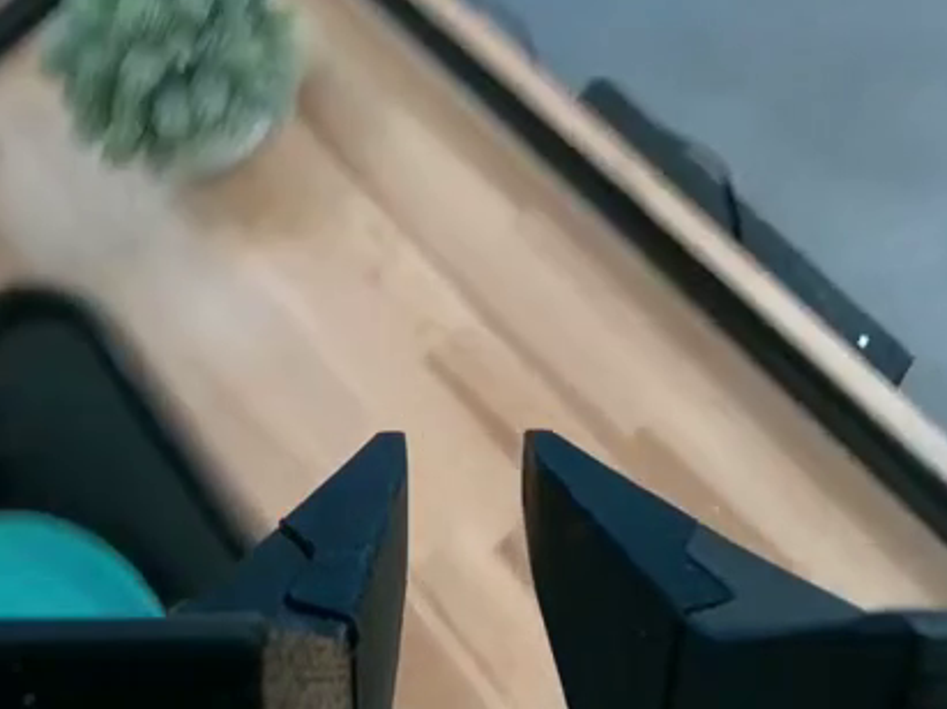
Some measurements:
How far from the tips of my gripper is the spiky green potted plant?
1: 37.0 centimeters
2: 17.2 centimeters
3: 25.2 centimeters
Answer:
1: 37.0 centimeters
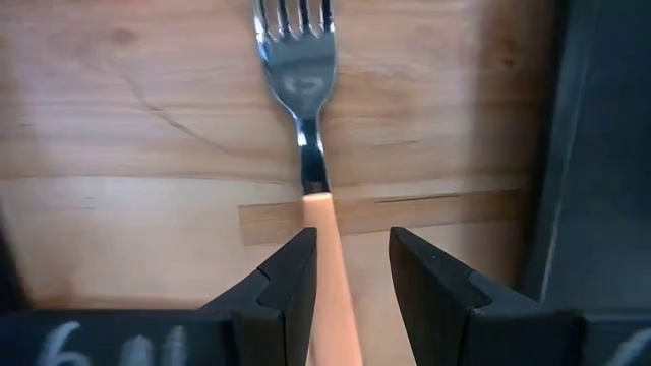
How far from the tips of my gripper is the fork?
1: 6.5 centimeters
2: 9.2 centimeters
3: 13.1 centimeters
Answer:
1: 6.5 centimeters
